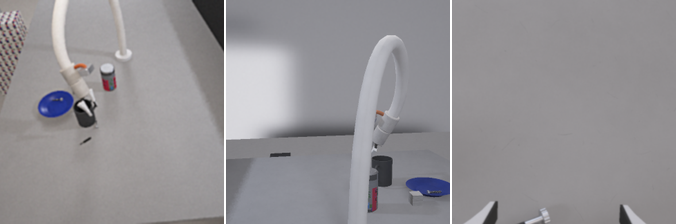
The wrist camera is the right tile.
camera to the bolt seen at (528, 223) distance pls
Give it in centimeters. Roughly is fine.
approx. 23 cm
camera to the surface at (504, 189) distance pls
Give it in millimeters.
approx. 244 mm
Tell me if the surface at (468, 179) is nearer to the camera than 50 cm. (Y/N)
Y
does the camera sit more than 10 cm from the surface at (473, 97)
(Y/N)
Y
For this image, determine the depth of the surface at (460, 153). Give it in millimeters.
approx. 244 mm
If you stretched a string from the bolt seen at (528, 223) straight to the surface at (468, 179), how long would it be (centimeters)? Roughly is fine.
approx. 6 cm
